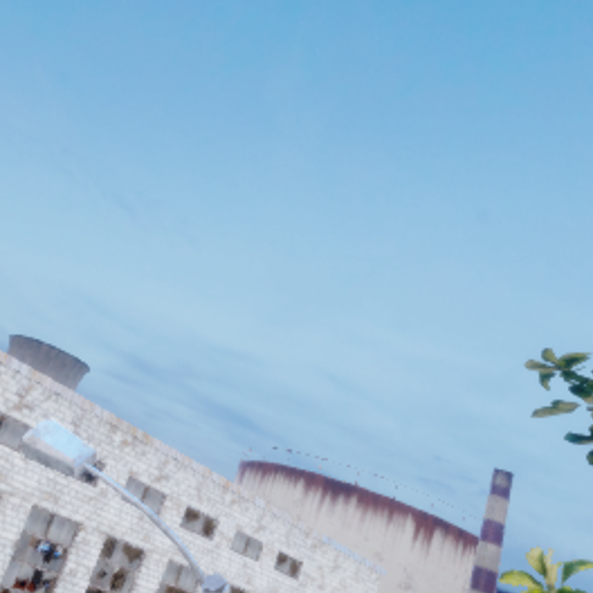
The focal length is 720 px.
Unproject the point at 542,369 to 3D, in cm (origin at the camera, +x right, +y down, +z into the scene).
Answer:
(93, 28, 316)

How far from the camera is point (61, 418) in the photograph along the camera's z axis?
2788cm

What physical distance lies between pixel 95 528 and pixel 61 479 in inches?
121

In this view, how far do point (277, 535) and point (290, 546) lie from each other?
66.9 inches

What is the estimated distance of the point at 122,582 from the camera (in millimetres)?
49540

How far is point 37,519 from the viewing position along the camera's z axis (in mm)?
49244

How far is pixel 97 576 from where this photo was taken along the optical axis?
166 ft

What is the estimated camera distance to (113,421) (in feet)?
98.3

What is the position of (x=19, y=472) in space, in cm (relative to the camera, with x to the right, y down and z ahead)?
(-1066, 671, 2627)

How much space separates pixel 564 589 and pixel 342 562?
48.4 metres

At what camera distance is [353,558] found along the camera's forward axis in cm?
4854

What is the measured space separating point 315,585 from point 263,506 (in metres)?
8.49

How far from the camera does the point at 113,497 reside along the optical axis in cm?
3060

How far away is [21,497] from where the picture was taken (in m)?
26.4

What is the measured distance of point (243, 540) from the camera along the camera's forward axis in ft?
155

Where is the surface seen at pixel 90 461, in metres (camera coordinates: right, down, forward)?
(-2.40, 1.88, 8.05)
